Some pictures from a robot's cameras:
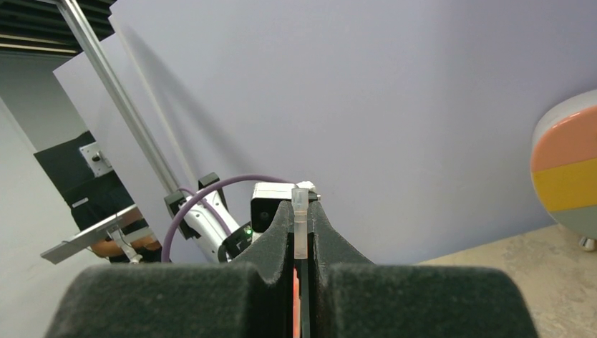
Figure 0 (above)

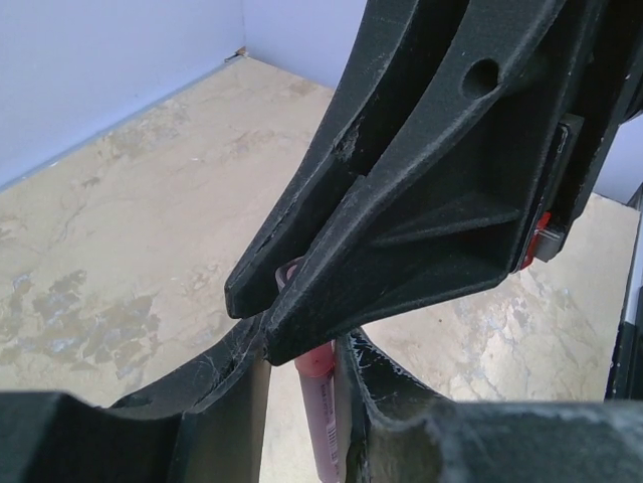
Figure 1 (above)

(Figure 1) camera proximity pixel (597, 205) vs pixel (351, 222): Pixel (351, 222).
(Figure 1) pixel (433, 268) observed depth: 5.2 in.
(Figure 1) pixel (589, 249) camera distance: 21.3 in.
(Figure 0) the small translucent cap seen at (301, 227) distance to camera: 4.2 in.
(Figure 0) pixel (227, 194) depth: 34.7 in.
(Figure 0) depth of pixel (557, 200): 20.7 in.
